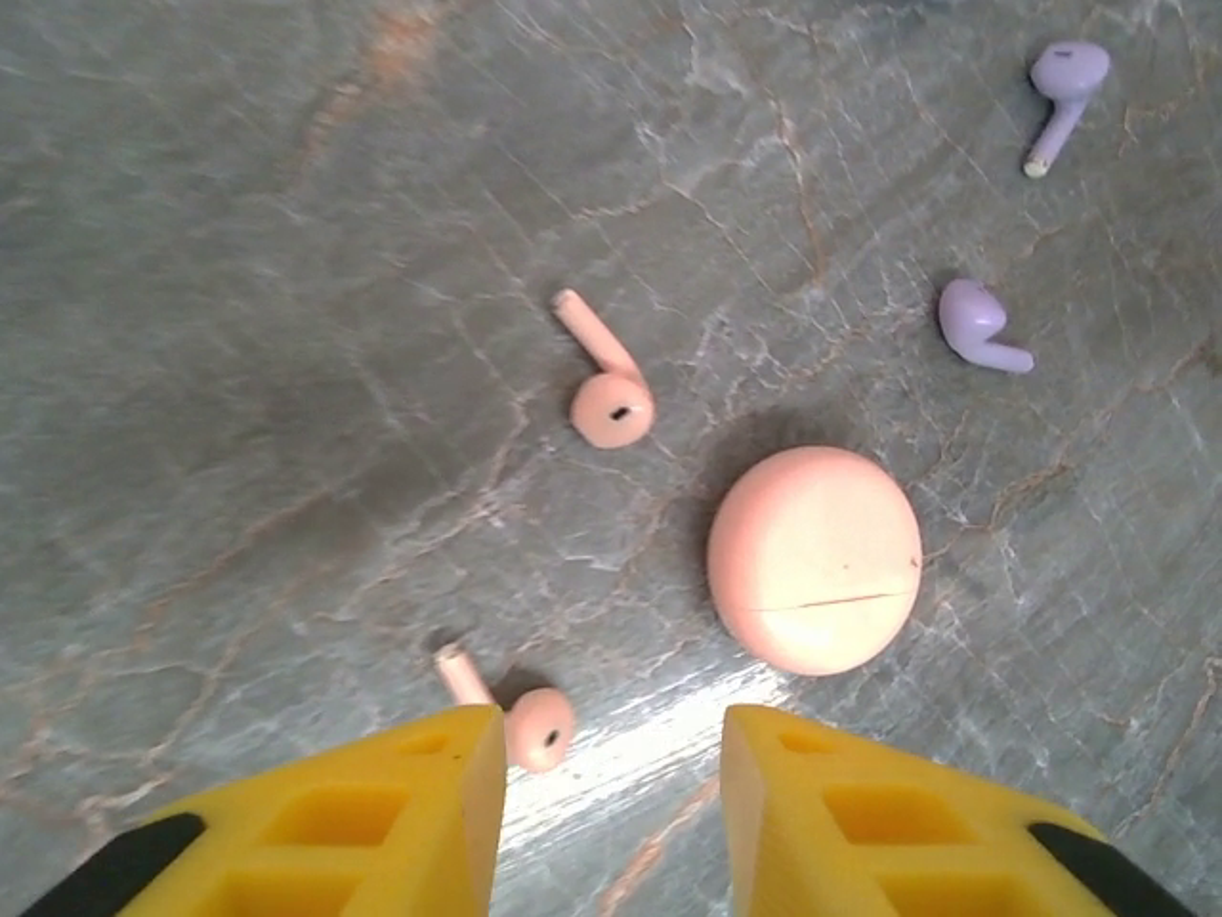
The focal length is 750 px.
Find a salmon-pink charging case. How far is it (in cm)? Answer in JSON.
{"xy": [816, 535], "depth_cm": 15.5}
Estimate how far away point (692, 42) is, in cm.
16.2
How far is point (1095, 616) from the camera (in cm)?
20.9
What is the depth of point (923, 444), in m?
0.19
